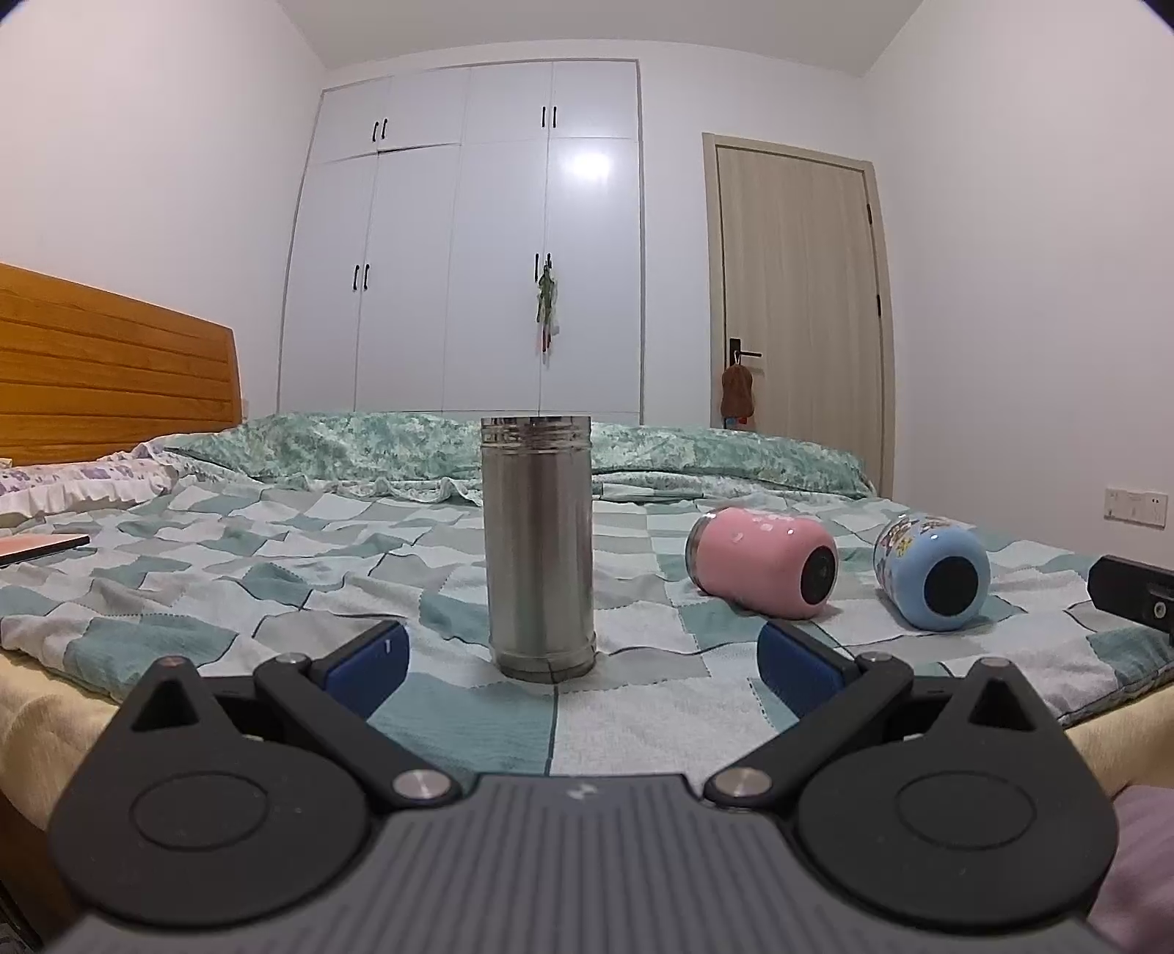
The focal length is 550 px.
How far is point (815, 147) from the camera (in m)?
2.184
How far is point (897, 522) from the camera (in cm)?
41.8
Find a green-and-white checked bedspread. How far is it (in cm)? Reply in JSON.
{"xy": [624, 727], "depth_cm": 22.9}
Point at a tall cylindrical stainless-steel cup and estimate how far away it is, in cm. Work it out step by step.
Pixel: (538, 547)
Edges: (485, 551), (592, 548)
Size in pixels = √((592 - 485)² + (551 - 548)²) = 107 px
True size ≈ 6.0 cm
Distance = focal length × true size / size in pixels = 550 × 6.0 / 107 = 30.8 cm
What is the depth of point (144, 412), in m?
1.303
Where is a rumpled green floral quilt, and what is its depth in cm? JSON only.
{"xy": [661, 452], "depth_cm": 115.3}
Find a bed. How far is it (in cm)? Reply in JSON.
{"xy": [221, 588], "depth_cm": 35.1}
